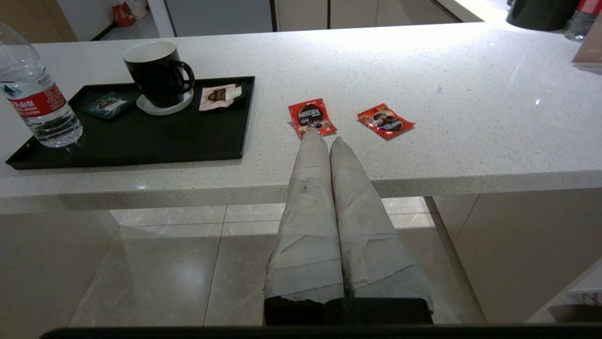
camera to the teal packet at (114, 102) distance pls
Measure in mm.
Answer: 578
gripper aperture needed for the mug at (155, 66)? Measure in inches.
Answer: 3.4
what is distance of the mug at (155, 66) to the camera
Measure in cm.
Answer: 50.3
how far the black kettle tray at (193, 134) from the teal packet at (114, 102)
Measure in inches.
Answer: 8.1
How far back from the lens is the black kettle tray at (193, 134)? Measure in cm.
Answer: 50.9
